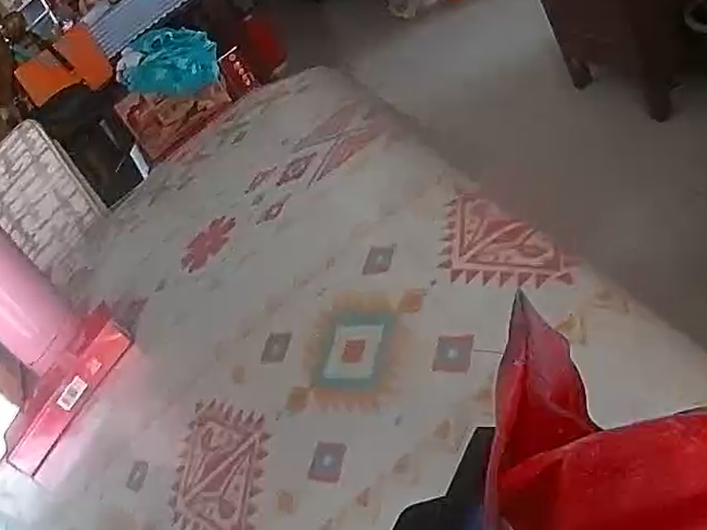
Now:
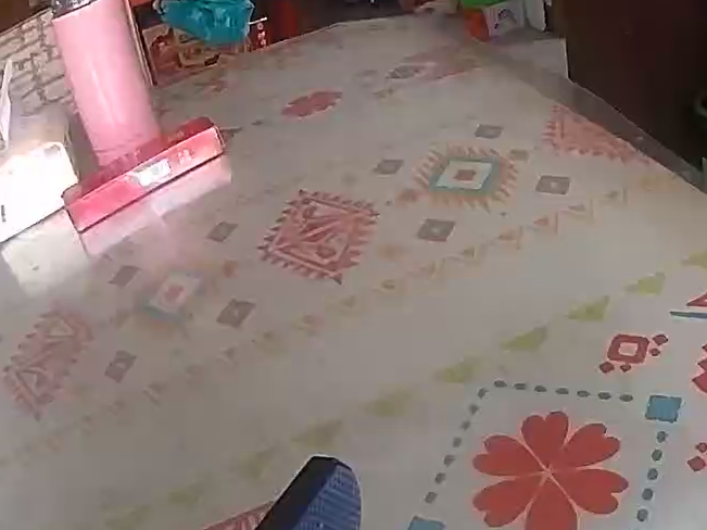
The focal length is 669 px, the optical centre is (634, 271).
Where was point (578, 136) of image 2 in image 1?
[482, 245]
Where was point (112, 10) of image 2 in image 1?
out of view
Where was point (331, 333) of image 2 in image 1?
out of view
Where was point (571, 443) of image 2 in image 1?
out of view
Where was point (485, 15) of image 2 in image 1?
out of view
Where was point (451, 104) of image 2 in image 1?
[340, 217]
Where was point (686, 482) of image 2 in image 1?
out of view
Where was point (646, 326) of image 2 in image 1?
out of view
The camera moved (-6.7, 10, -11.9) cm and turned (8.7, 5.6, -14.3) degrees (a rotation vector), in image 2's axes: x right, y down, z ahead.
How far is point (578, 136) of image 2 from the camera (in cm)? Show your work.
Match in image 1: (482, 245)
Lens distortion: small
Without the rotation = (482, 245) rotated by (-8.7, -5.6, 14.3) degrees = (411, 300)
Disparity in x = 411 - 578 = -167 px
Pixels from centre = 411 - 634 = -223 px
Depth = (focal length · move right - pixels from centre · move ahead) / disparity = (669 · (-6.7) - (-223) · (-11.9)) / (-167) = (-4482.3 - 2653.7) / (-167) = -7136 / (-167) = 42.7 cm
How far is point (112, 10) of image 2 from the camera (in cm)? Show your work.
Match in image 1: out of view, so can't triangulate
Depth ≈ 38.1 cm
